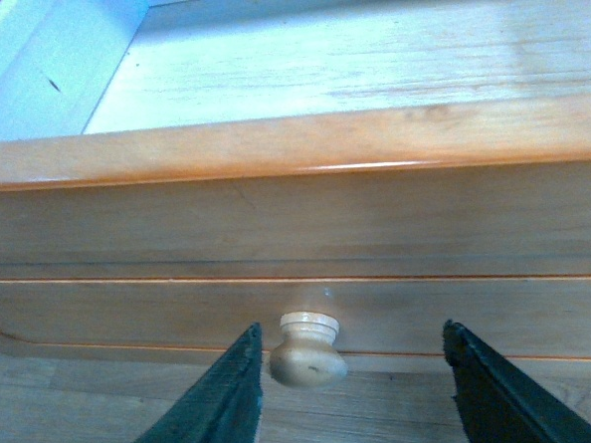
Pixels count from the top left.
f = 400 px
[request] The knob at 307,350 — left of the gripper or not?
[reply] yes
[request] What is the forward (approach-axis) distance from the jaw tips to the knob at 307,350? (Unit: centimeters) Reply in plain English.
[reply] The forward distance from the fingertips along the gripper's axis to the knob at 307,350 is 0.5 centimetres.
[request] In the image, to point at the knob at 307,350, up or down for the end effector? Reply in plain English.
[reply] To aim directly at the knob at 307,350, the end effector must shift, in its own camera frame, down.
